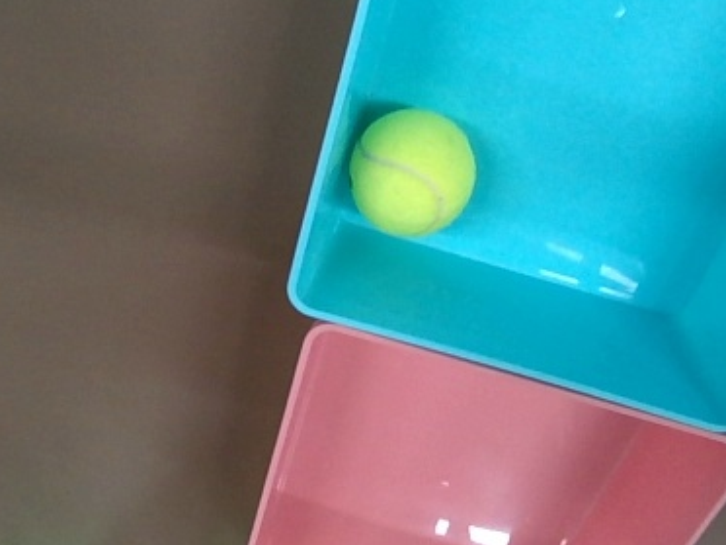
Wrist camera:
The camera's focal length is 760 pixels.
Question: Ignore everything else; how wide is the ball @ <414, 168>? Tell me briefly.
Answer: Maybe 64 mm.

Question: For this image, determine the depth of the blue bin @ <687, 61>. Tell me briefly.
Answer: Depth: 388 mm.

